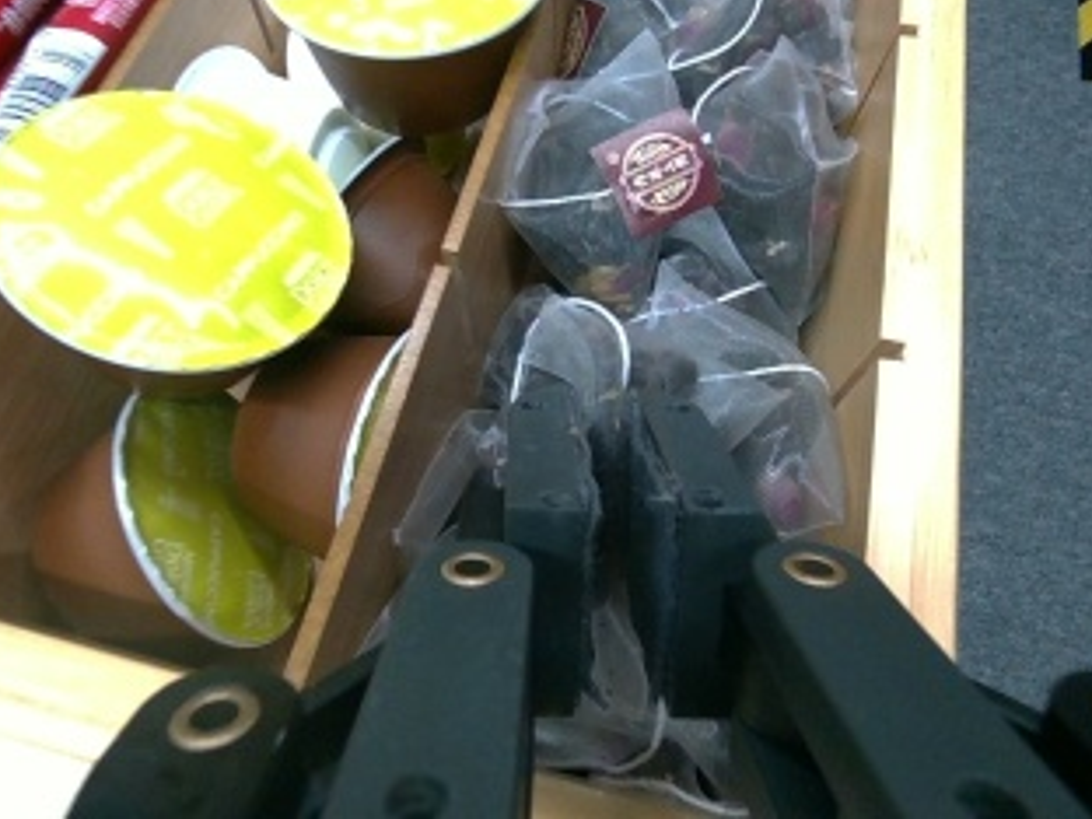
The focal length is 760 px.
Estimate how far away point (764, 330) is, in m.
0.13
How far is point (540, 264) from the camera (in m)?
0.17
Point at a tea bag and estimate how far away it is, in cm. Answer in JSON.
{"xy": [782, 152], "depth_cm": 13.9}
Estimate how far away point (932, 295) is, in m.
0.12
